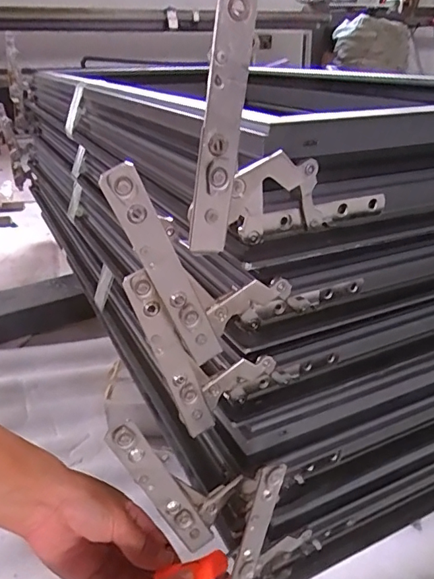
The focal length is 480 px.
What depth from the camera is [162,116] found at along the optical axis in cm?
41.8

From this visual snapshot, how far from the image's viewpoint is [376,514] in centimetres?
44.8

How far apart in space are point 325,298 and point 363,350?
99mm

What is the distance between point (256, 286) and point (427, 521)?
1.226 ft

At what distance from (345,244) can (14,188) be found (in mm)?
1747

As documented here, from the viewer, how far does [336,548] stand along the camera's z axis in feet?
1.402

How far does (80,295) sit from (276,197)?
0.695 metres

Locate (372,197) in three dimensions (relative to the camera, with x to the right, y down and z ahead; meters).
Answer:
(0.103, -0.060, 0.317)

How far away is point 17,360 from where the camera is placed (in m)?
0.777

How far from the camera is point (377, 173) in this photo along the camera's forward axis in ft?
1.039

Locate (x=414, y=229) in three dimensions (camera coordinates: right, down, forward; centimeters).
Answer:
(13.1, -4.0, 31.9)

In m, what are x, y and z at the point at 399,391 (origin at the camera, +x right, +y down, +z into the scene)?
(0.163, 0.091, 0.431)

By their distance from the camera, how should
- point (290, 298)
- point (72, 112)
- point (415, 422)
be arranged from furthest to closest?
point (72, 112), point (415, 422), point (290, 298)

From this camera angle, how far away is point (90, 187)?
76.6 cm

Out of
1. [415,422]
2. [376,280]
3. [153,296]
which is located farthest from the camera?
[415,422]

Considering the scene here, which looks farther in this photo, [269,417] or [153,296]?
[269,417]

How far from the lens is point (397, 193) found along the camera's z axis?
33.5 centimetres

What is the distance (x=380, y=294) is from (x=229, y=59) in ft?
0.775

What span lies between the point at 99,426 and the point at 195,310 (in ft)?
1.401

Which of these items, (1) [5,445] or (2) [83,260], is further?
(2) [83,260]

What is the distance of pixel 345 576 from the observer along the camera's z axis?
1.540 ft

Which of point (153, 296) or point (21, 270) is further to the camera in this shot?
point (21, 270)

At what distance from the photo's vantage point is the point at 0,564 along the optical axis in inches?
19.01
